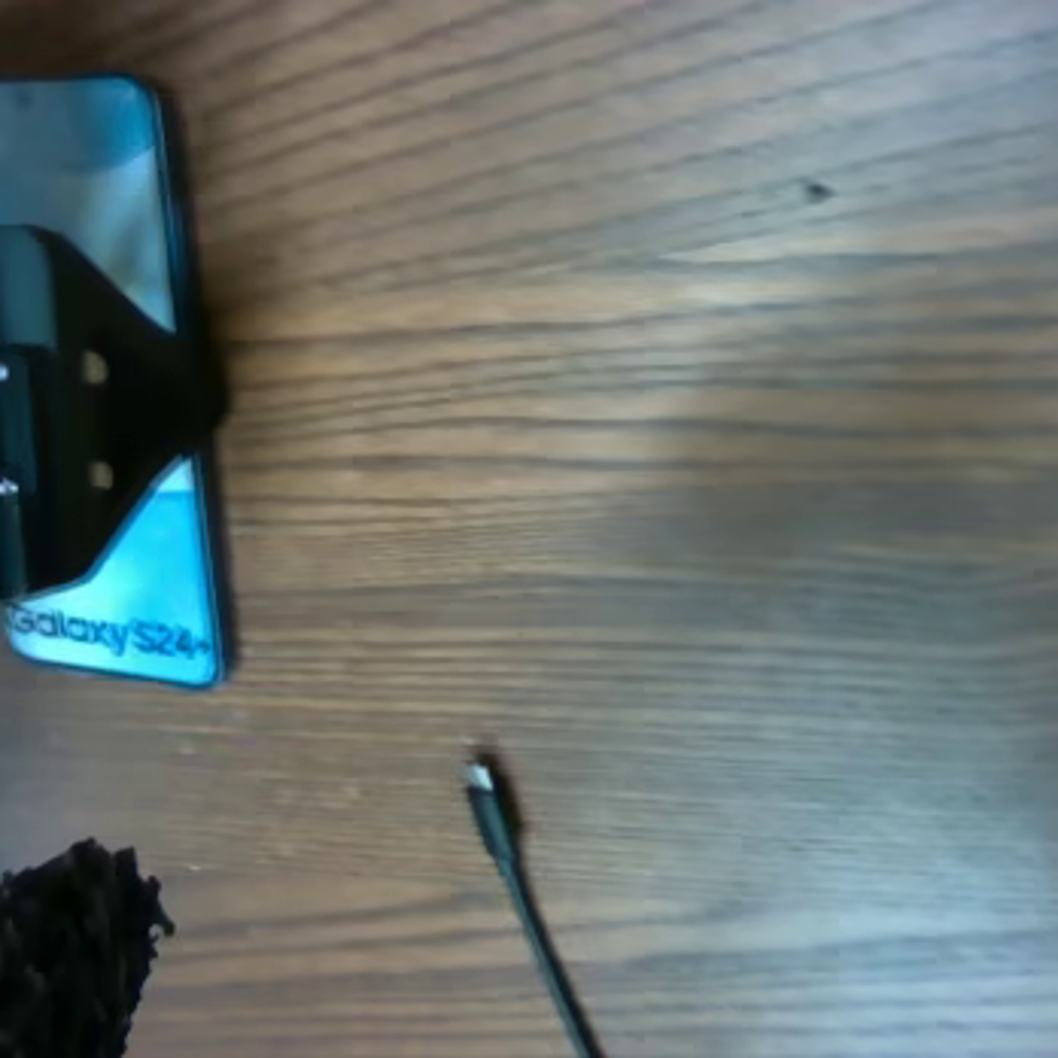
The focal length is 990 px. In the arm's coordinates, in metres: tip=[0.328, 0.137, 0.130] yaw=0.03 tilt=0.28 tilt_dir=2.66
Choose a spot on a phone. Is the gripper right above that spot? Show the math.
Phone: pixel (47, 153)
Where the gripper would land: (788, 525)
Offset right in the picture: about -0.185 m
Offset up in the picture: about 0.082 m
Picture right, in the arm's axes = (cos(yaw), sin(yaw)) = (cos(0.03), sin(0.03)) = (1.000, 0.030)
Picture up, in the arm's axes = (-sin(yaw), cos(yaw)) = (-0.030, 1.000)
Move = offset right * picture right + offset up * picture up = -0.185 * (1.000, 0.030) + 0.082 * (-0.030, 1.000) = (-0.187, 0.076) m
Target = tip + move = (0.328, 0.137) + (-0.187, 0.076) = (0.141, 0.213) m
Distance to move = sqrt((-0.187)^2 + 0.076^2) = 0.202 m
Lined up (within 0.02 m)? 0.202 >= 0.02, so no
